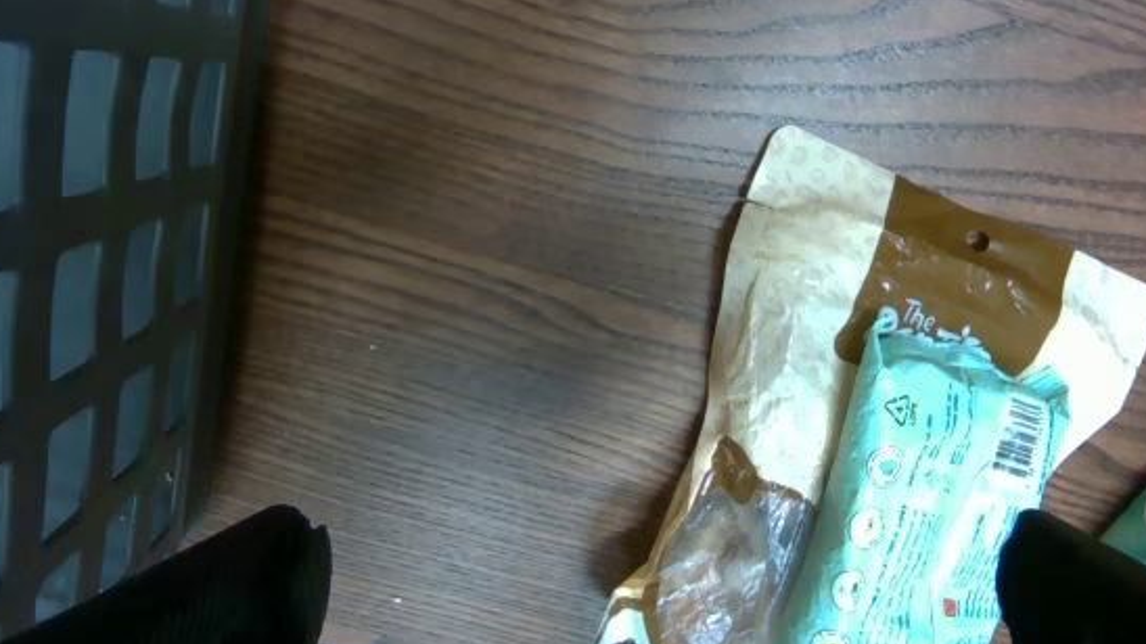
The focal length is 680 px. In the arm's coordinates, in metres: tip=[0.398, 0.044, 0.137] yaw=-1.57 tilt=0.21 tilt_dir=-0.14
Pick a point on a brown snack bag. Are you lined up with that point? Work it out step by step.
Brown snack bag: pixel (854, 243)
Going straight down, the gripper lands at: (626, 300)
Error right in the image: about 0.072 m
Error up in the image: about 0.023 m
Image right, in the arm's axes = (cos(yaw), sin(yaw)) = (cos(-1.57), sin(-1.57)) = (0.001, -1.000)
Image up, in the arm's axes = (-sin(yaw), cos(yaw)) = (1.000, 0.001)
Move = error right * image right + error up * image up = 0.072 * (0.001, -1.000) + 0.023 * (1.000, 0.001) = (0.023, -0.072) m
Goal = tip + move = (0.398, 0.044) + (0.023, -0.072) = (0.421, -0.028) m
Distance to move = sqrt(0.023^2 + (-0.072)^2) = 0.076 m
Lined up (within 0.02 m)? 0.076 >= 0.02, so no
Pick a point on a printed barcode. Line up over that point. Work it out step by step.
Printed barcode: pixel (1025, 419)
Going straight down, the gripper lands at: (626, 300)
Error right in the image: about 0.127 m
Error up in the image: about -0.030 m
Image right, in the arm's axes = (cos(yaw), sin(yaw)) = (cos(-1.57), sin(-1.57)) = (0.001, -1.000)
Image up, in the arm's axes = (-sin(yaw), cos(yaw)) = (1.000, 0.001)
Move = error right * image right + error up * image up = 0.127 * (0.001, -1.000) + (-0.030) * (1.000, 0.001) = (-0.030, -0.127) m
Goal = tip + move = (0.398, 0.044) + (-0.030, -0.127) = (0.368, -0.083) m
Distance to move = sqrt((-0.030)^2 + (-0.127)^2) = 0.130 m
Lined up to begin with (within 0.02 m)? 0.130 >= 0.02, so no
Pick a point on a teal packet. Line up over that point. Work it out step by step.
Teal packet: pixel (956, 429)
Going straight down, the gripper lands at: (626, 300)
Error right in the image: about 0.100 m
Error up in the image: about -0.030 m
Image right, in the arm's axes = (cos(yaw), sin(yaw)) = (cos(-1.57), sin(-1.57)) = (0.001, -1.000)
Image up, in the arm's axes = (-sin(yaw), cos(yaw)) = (1.000, 0.001)
Move = error right * image right + error up * image up = 0.100 * (0.001, -1.000) + (-0.030) * (1.000, 0.001) = (-0.030, -0.100) m
Goal = tip + move = (0.398, 0.044) + (-0.030, -0.100) = (0.368, -0.056) m
Distance to move = sqrt((-0.030)^2 + (-0.100)^2) = 0.104 m
Lined up to begin with (within 0.02 m)? 0.104 >= 0.02, so no
